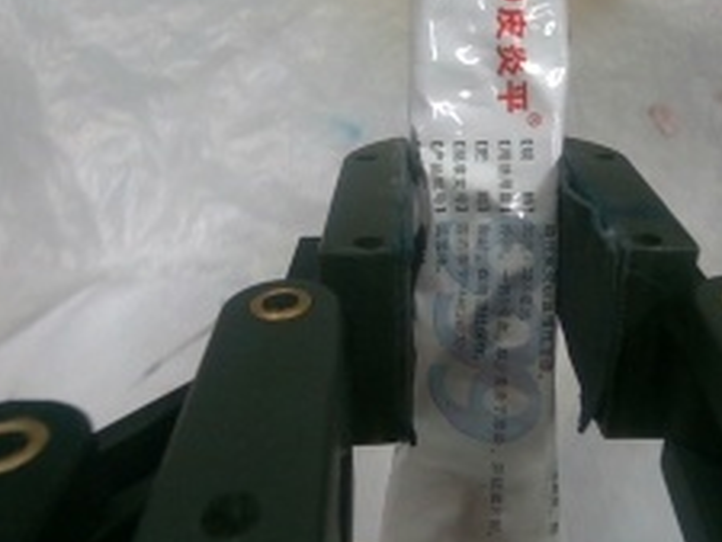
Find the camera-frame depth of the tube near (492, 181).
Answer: about 9 centimetres
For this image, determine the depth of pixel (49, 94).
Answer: about 23 centimetres
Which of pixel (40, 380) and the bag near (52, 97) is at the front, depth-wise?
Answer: pixel (40, 380)
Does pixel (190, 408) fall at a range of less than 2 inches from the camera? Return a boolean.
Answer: false
